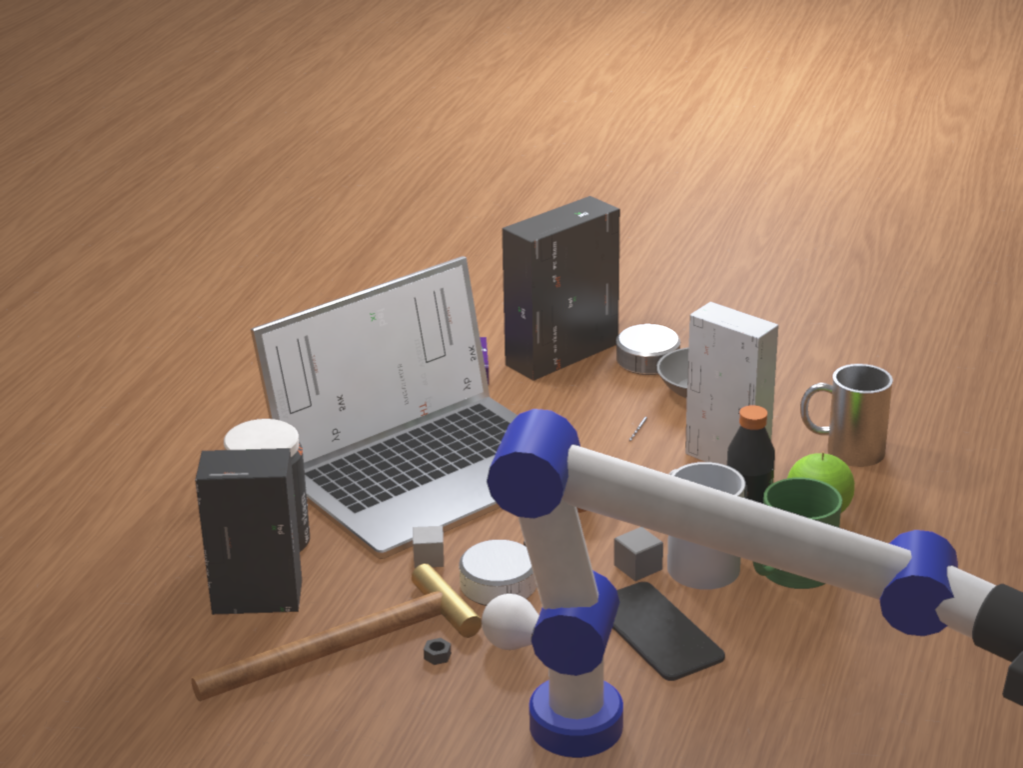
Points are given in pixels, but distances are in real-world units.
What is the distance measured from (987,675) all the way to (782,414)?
0.54 meters

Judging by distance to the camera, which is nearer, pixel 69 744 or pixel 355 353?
pixel 69 744

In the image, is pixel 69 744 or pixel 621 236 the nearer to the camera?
pixel 69 744

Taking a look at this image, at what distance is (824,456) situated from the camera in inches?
81.25

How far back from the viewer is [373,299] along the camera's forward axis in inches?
86.04

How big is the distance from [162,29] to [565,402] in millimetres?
1728

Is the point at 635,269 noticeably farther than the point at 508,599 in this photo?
Yes

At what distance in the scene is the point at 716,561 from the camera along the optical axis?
194.7cm

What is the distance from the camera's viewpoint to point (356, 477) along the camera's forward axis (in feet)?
7.06

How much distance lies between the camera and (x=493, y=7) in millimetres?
3758

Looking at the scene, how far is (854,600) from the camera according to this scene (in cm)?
194.2

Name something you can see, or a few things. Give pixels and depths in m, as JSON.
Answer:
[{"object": "bulb", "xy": [510, 622], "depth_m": 1.844}, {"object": "box", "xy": [726, 377], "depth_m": 2.115}]

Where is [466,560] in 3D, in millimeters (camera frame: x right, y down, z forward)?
(-49, 192, 1960)

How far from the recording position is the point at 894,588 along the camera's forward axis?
167.6 cm

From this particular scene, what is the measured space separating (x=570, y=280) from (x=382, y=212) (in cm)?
59.8

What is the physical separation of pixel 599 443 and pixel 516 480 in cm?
64.8

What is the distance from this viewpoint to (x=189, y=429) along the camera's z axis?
7.486 ft

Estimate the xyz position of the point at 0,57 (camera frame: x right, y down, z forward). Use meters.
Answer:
(-1.003, -0.640, 3.540)
